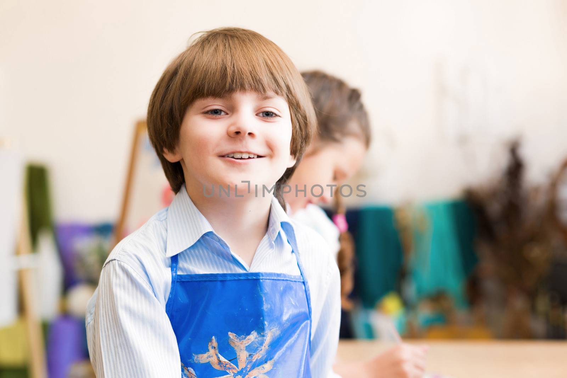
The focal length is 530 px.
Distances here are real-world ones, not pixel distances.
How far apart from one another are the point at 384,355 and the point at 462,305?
2001 mm

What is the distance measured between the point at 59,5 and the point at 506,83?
8.28ft

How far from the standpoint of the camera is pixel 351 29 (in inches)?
114

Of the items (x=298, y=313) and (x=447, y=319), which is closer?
(x=298, y=313)

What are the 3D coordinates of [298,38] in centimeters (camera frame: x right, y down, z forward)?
(8, -81, 284)

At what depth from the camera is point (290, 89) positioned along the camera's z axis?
0.74 meters

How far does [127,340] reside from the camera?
0.65m

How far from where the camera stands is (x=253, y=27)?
2715 millimetres

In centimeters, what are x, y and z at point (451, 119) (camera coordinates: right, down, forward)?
(94, -39, 296)

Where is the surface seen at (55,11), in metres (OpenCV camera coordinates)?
(-1.26, -0.99, 2.91)

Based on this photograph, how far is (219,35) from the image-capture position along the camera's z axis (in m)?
0.74

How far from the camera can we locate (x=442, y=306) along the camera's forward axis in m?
2.81

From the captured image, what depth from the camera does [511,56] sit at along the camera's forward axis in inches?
117

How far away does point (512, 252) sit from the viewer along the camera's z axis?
2646 mm

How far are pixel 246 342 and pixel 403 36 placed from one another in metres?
2.59

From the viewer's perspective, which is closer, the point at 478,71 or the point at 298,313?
the point at 298,313

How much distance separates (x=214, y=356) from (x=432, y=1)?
2794mm

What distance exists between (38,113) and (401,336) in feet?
7.85

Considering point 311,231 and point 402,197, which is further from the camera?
point 402,197

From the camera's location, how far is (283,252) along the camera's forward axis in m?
0.79

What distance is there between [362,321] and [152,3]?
6.48ft
